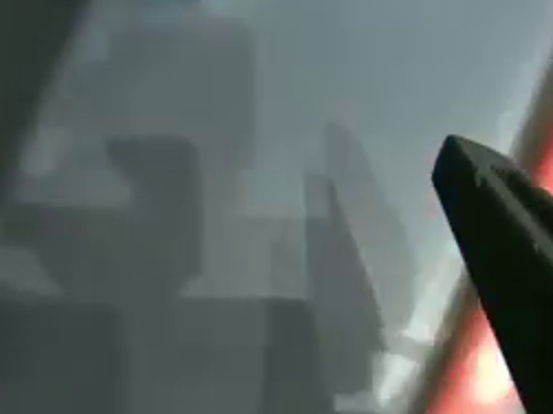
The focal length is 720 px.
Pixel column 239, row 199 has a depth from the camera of 8.6 in.
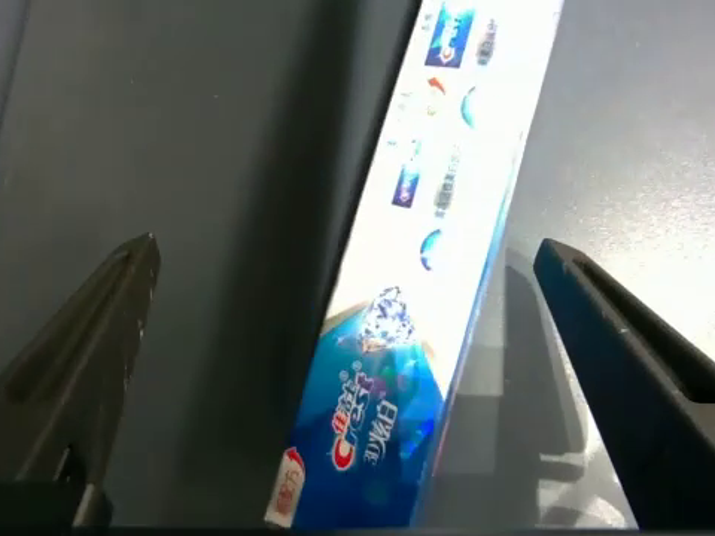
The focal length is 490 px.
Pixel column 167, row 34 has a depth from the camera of 7.3 in.
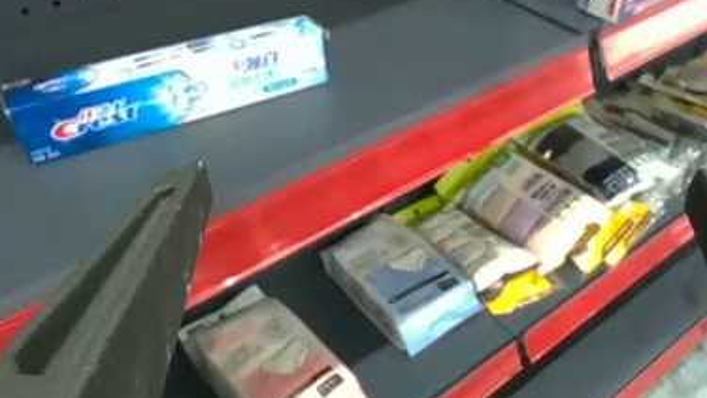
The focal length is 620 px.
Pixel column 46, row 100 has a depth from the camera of 15.7 in.
